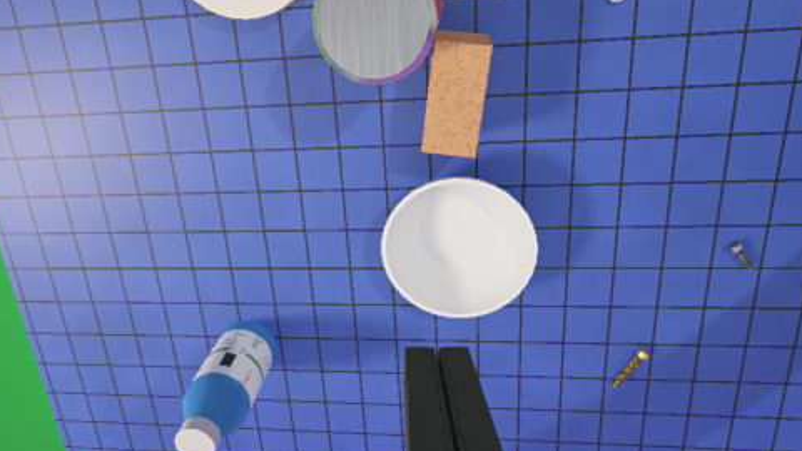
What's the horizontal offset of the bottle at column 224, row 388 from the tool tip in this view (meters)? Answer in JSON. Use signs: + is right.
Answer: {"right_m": -0.117}
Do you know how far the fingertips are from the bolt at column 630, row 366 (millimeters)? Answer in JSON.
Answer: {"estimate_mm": 434}
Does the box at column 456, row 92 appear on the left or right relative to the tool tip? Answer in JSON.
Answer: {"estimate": "right"}
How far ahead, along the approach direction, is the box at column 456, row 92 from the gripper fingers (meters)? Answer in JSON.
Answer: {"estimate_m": 0.278}
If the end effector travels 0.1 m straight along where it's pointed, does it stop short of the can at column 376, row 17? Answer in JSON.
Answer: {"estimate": true}
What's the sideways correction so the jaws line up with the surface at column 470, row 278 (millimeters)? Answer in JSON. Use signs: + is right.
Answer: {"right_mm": 74}
